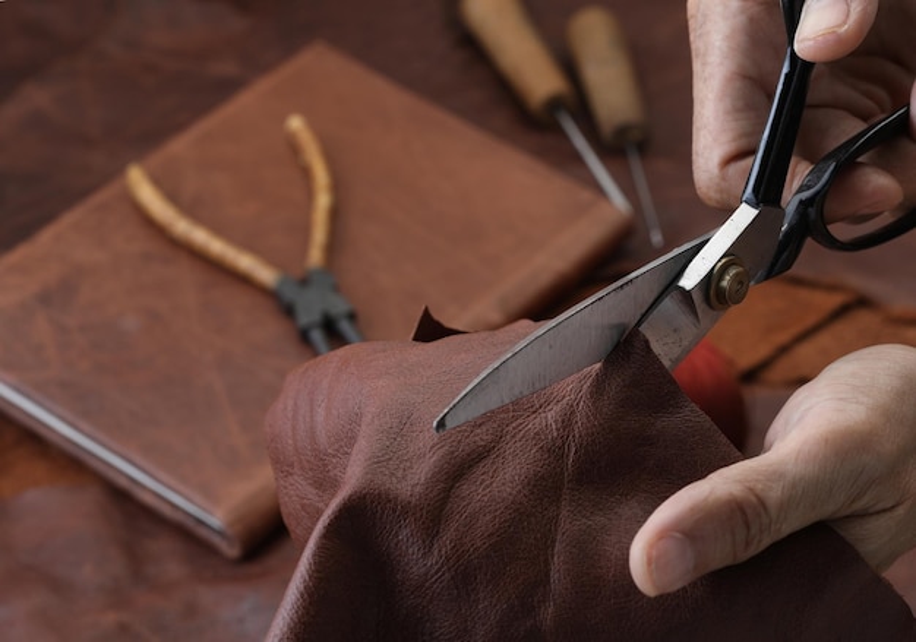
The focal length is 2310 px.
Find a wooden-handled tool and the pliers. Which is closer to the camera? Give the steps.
Wooden-handled tool: at (613, 95), depth ≈ 109.0 cm
Pliers: at (288, 290), depth ≈ 98.0 cm
Depths: 98.0 < 109.0
Closer: pliers
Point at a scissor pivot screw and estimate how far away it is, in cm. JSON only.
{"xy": [729, 282], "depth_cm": 73.3}
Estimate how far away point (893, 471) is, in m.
0.715
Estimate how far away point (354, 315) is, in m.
0.979
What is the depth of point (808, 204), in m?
0.780
